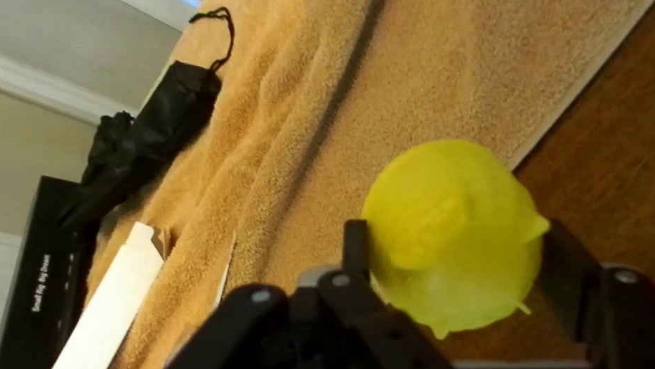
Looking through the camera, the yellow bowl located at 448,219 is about 140 millimetres away.
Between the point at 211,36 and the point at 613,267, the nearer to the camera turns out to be the point at 613,267.
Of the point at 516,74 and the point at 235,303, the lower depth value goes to the point at 235,303.
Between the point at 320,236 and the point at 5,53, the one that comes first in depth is the point at 320,236.
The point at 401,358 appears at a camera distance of 89 millimetres.
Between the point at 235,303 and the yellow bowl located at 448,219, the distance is 61 millimetres.
